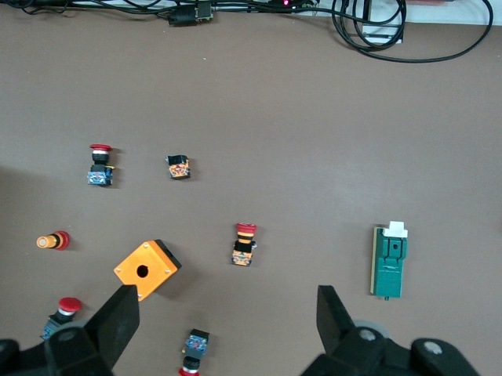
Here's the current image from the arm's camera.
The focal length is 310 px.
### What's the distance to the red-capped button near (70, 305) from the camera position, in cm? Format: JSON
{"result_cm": 56.7}

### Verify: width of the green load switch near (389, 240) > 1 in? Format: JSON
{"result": true}

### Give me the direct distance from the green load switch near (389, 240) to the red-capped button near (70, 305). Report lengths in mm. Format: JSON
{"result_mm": 592}

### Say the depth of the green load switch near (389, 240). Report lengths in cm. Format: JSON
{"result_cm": 51.7}

